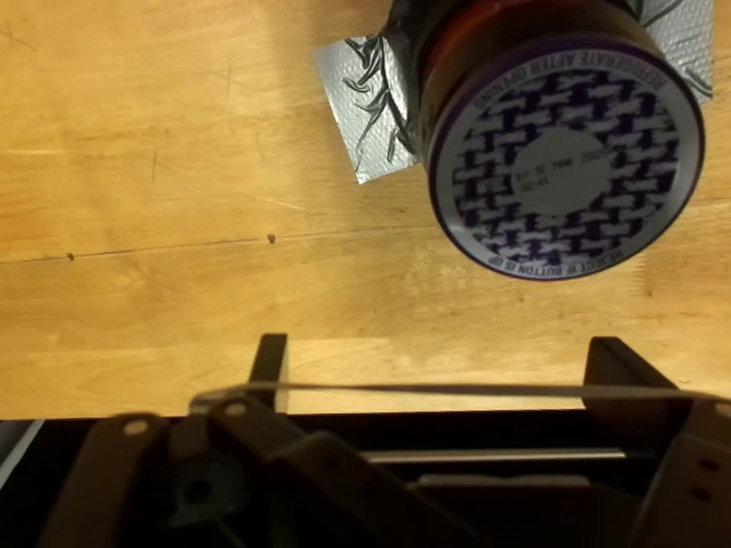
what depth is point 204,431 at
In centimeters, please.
Maybe 11.1 centimeters.
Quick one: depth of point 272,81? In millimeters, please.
276 millimeters or so.
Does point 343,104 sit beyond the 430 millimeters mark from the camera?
no
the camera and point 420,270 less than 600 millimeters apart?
yes
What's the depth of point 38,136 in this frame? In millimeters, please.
About 304 millimeters from the camera.
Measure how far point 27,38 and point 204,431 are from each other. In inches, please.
About 10.3 inches apart.
